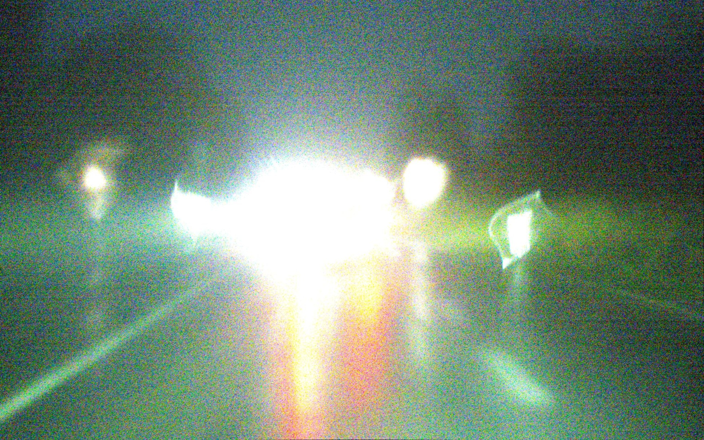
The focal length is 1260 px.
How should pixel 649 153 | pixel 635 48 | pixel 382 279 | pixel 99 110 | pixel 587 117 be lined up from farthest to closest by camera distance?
1. pixel 99 110
2. pixel 587 117
3. pixel 649 153
4. pixel 635 48
5. pixel 382 279

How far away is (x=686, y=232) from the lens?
111ft

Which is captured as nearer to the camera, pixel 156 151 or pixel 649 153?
pixel 649 153

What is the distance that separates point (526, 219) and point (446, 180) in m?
19.6

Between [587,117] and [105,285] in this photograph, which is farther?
[105,285]

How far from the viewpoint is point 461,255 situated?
54.3 metres

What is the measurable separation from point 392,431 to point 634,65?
29.6 m

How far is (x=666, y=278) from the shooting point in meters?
28.1

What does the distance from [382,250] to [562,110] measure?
82.7 feet

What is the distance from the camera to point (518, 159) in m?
53.0

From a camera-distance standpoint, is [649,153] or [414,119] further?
[414,119]

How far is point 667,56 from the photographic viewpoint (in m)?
36.0

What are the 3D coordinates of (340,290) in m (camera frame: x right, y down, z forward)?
(-0.17, 1.44, 24.27)

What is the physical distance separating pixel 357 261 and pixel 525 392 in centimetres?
1434

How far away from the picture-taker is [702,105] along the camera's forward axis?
32.9m

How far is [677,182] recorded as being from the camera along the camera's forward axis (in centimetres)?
3554

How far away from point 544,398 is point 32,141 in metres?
47.0

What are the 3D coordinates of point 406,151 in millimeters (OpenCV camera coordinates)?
(2474, -2730, 54425)

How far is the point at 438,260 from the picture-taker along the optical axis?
5441cm

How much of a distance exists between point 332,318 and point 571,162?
74.6 feet

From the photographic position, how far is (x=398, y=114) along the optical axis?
54.4 metres

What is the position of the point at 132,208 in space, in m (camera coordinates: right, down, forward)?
(-9.44, -0.30, 54.66)

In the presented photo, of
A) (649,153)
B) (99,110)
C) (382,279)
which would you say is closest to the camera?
(382,279)
